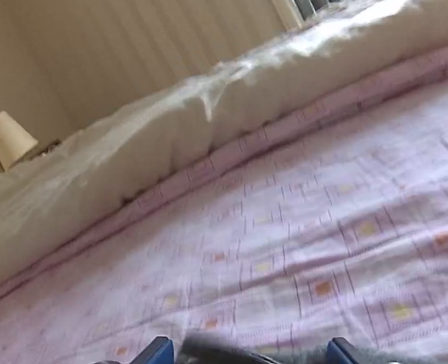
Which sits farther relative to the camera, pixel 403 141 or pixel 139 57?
pixel 139 57

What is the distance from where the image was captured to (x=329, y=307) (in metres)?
0.216

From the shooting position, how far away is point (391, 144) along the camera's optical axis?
0.359 m

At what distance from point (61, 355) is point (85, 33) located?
213.7 centimetres

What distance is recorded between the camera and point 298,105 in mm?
516

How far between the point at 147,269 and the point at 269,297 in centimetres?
17.6

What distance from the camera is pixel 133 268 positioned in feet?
1.373

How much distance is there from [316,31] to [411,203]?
44.4 centimetres

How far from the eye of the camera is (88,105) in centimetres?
232.0

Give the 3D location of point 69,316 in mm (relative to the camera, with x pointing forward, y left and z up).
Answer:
(397, 166, -137)

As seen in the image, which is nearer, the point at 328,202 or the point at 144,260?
the point at 328,202

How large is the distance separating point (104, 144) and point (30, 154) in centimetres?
118.6

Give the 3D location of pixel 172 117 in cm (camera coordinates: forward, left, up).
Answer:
(55.2, 7.0, 8.9)

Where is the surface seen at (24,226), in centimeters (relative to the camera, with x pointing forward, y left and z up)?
(59.5, 31.7, -6.0)

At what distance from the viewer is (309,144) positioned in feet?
1.525

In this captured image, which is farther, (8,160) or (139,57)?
(139,57)

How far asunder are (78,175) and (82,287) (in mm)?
192

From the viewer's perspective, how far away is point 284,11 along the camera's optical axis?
1.761 meters

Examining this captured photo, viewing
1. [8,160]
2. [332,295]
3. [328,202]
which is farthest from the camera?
[8,160]

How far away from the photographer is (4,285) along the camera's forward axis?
60.9 cm

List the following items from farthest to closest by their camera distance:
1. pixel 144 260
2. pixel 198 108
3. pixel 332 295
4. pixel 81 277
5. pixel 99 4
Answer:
pixel 99 4 → pixel 198 108 → pixel 81 277 → pixel 144 260 → pixel 332 295

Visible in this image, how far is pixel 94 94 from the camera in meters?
2.272

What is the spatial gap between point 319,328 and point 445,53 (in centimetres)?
42.3
